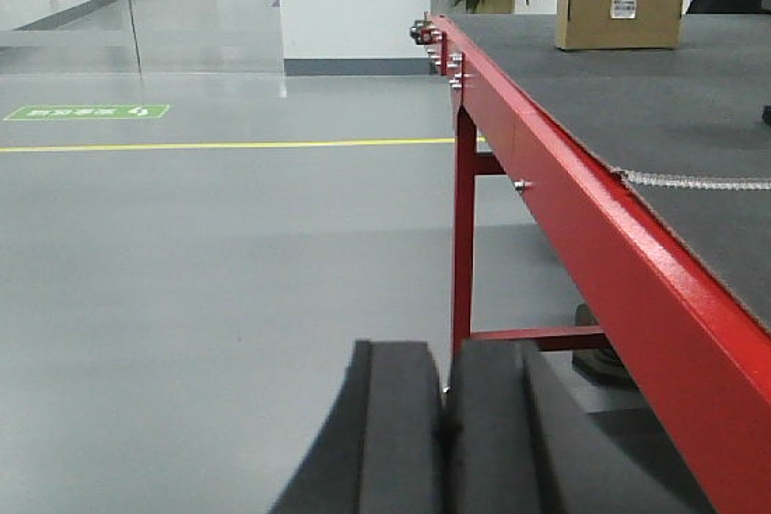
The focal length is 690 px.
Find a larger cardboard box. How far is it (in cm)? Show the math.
Pixel: (613, 4)
Edges: (558, 6), (681, 8)
Apparent span = sqrt((681 - 558)^2 + (8 - 6)^2) = 123 px
Physical span: about 23.0 cm
Distance from the camera = focal length * physical span / apparent span = 690 * 23.0 / 123 = 129.0 cm
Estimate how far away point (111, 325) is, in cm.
170.9
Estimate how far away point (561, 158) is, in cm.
71.1
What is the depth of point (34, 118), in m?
3.301
